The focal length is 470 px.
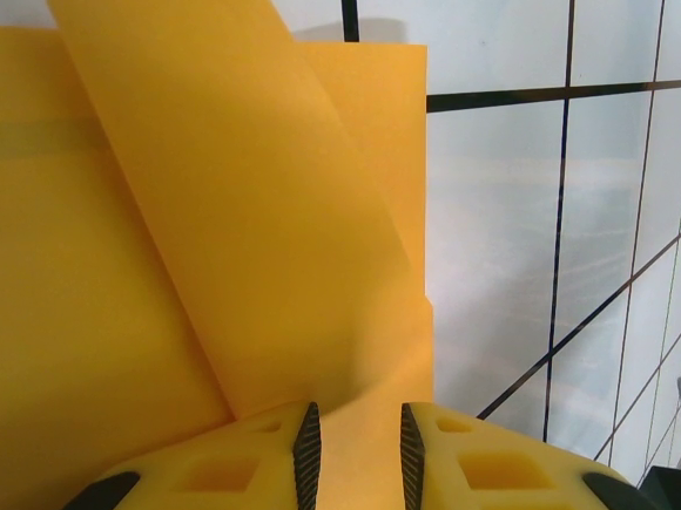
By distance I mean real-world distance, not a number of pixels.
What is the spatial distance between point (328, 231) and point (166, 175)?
3.1 centimetres

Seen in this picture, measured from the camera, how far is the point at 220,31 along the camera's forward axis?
0.065m

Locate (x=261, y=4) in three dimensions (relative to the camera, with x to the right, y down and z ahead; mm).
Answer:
(-12, -37, 69)

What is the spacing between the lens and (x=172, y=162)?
0.065 meters

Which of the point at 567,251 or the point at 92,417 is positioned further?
the point at 567,251

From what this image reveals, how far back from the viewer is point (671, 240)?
0.296m

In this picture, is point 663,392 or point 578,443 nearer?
point 578,443

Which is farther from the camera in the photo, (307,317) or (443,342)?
(443,342)

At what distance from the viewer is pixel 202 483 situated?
0.230 feet

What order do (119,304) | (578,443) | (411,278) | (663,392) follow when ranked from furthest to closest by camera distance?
1. (663,392)
2. (578,443)
3. (411,278)
4. (119,304)

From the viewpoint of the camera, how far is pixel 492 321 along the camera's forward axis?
0.145 meters

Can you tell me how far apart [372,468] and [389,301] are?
0.040 metres

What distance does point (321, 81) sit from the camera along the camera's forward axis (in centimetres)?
8.0

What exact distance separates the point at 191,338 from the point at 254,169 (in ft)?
0.094

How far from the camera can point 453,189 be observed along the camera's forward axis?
119 millimetres

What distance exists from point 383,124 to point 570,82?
0.099 m

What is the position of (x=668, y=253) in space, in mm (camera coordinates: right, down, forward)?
(216, -1, 298)

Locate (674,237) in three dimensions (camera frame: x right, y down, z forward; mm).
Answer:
(222, -12, 300)

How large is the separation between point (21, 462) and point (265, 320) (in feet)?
0.125

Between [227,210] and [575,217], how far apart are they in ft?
0.499

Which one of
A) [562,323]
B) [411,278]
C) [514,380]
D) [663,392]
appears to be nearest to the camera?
[411,278]

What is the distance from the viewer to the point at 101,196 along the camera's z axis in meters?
0.063

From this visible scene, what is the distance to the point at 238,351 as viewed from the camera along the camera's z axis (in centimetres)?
7.8
